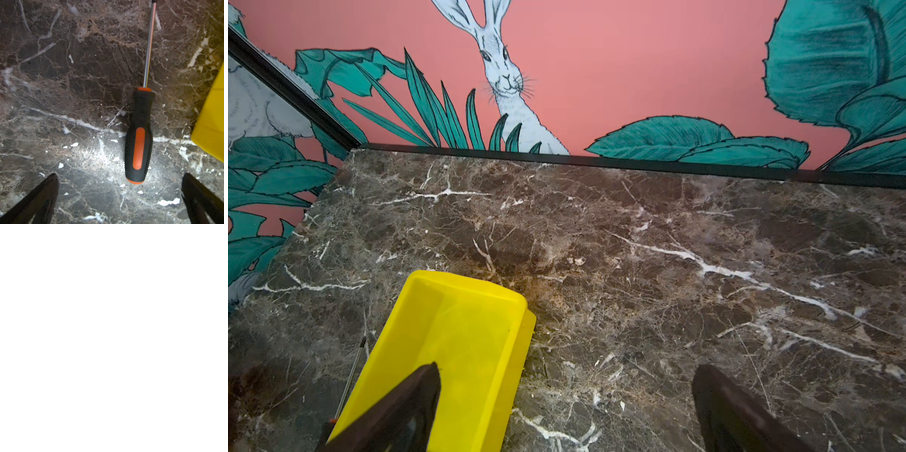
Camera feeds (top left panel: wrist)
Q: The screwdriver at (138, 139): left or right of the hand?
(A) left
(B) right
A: (B)
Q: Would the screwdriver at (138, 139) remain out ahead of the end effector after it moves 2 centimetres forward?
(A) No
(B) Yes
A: (B)
